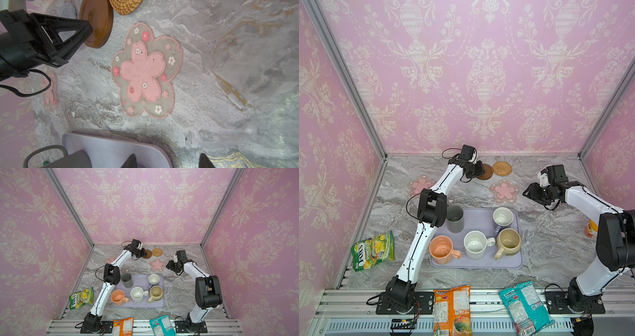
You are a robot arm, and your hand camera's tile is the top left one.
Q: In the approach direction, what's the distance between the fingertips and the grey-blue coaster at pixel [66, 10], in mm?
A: 311 mm along the approach axis.
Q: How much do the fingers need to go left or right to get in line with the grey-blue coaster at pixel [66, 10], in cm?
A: Around 25.5 cm left.
